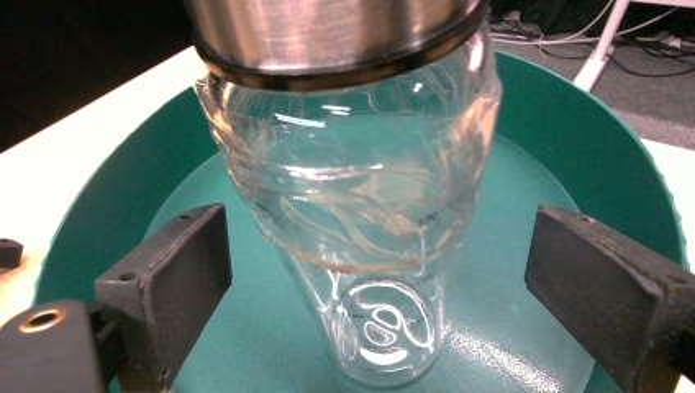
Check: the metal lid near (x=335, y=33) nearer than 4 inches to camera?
Yes.

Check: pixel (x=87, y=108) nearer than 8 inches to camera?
No.

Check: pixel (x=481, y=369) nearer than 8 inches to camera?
Yes.

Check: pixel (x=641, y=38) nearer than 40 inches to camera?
No.

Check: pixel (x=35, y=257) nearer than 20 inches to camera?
Yes.

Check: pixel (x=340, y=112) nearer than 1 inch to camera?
No.

